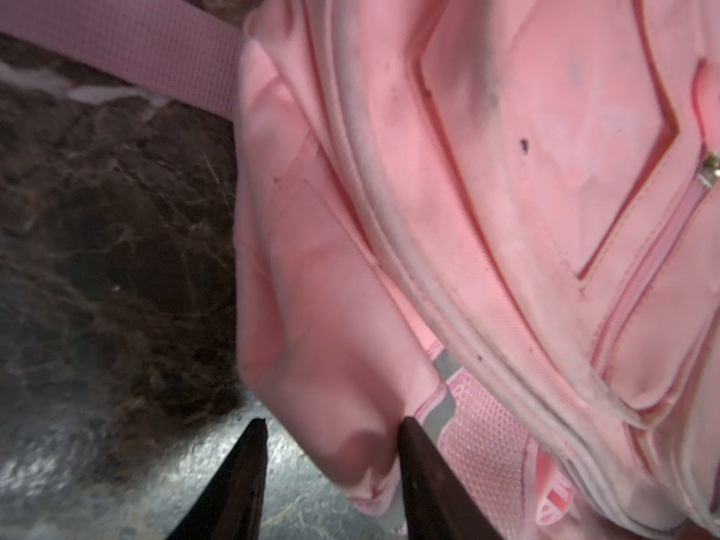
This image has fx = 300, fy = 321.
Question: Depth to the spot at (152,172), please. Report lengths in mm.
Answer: 80 millimeters

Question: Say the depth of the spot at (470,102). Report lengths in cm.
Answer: 6.9 centimeters

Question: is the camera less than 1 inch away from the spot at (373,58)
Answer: no

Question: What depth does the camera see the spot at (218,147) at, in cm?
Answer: 8.9 centimeters

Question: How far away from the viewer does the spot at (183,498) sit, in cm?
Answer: 9.6 centimeters

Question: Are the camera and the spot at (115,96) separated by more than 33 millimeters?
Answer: yes

